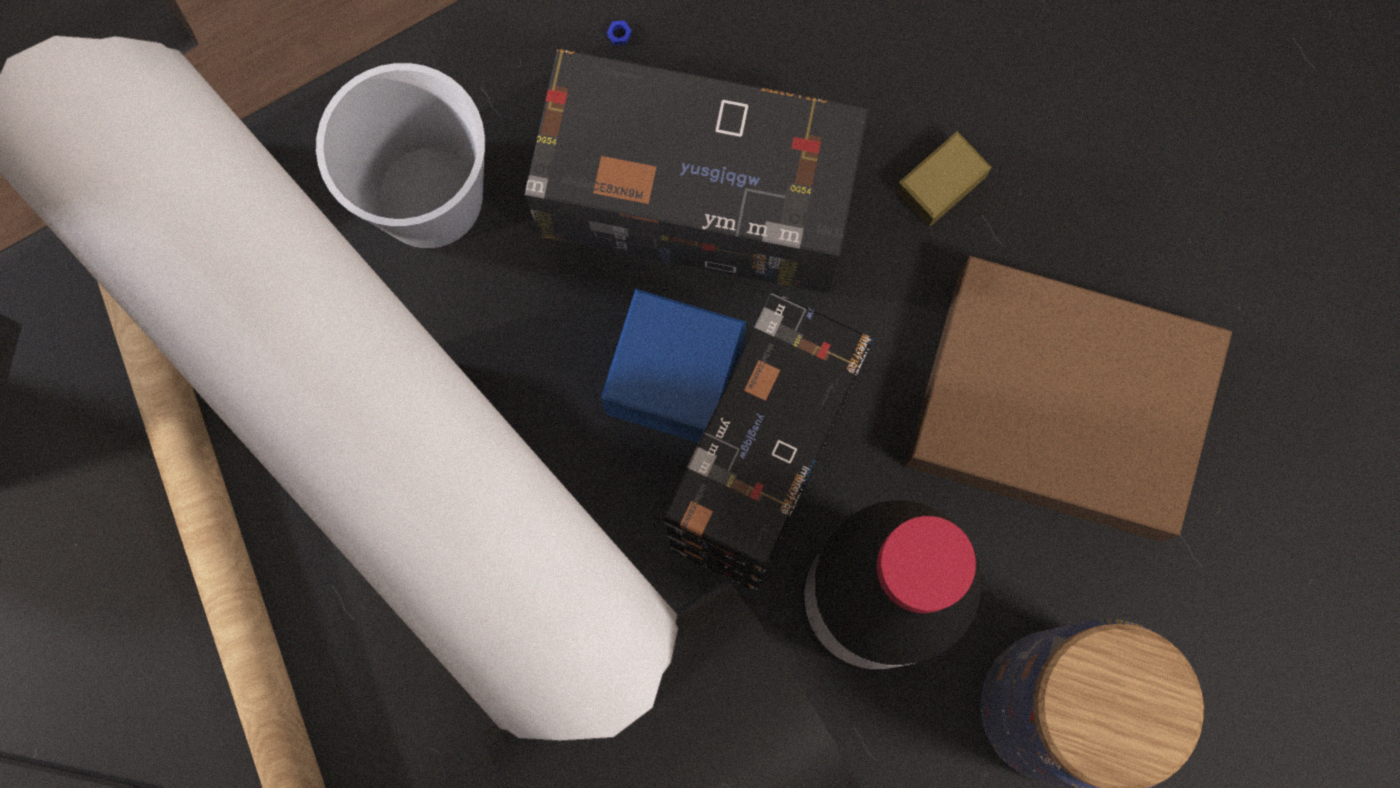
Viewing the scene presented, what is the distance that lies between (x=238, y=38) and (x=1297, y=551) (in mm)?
1135

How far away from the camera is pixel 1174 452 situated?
2.662 ft

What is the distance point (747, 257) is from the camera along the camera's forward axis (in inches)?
32.32

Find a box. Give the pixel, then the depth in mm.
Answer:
[764, 440], 686 mm

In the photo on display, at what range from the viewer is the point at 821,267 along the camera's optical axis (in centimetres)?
81.2

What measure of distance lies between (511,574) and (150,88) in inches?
5.18

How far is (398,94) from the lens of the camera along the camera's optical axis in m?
0.81

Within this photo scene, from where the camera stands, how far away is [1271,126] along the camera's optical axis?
0.87 metres

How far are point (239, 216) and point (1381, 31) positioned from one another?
63.3 cm

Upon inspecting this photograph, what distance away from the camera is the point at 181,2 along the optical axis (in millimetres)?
1681

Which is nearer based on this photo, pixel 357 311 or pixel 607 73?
pixel 357 311

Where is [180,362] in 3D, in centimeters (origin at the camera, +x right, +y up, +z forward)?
(-11.5, 0.7, 42.4)

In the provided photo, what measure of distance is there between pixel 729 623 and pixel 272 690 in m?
0.43

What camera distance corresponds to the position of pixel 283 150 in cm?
87.0

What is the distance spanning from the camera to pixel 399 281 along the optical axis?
0.86m

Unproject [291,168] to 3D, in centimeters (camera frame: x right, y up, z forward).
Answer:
(-18.6, 10.3, 86.9)

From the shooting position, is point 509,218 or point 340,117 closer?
point 340,117

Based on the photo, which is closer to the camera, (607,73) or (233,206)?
(233,206)
